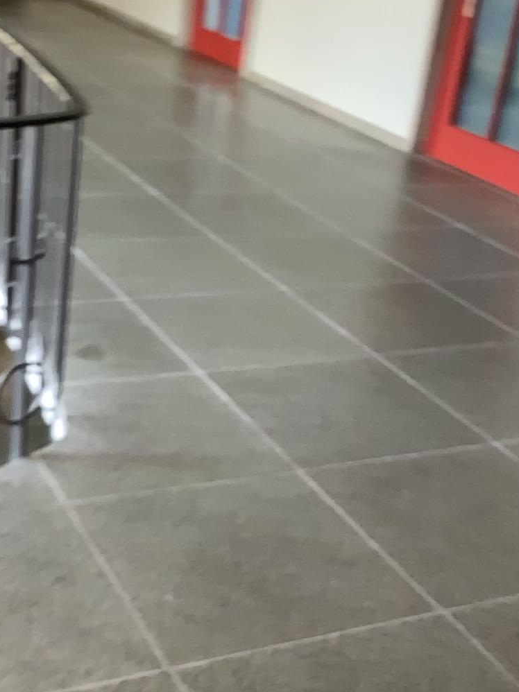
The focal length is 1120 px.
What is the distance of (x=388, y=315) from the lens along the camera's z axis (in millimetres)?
4402

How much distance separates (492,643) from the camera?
8.20ft

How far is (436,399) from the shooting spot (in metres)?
3.71

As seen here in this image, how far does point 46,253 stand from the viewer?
3.02 meters

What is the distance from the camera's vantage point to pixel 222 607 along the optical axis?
8.16 feet

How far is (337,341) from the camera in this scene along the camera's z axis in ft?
13.4

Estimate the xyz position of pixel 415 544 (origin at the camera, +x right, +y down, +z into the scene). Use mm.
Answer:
(395, 505, 2849)

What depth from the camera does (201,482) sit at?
3.00 metres

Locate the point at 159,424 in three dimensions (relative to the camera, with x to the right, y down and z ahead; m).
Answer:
(-0.29, 0.23, 3.28)

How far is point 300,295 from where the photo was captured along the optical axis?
449cm

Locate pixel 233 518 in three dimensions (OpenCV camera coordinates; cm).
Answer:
(-7, 44, 284)

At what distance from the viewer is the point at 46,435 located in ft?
10.2
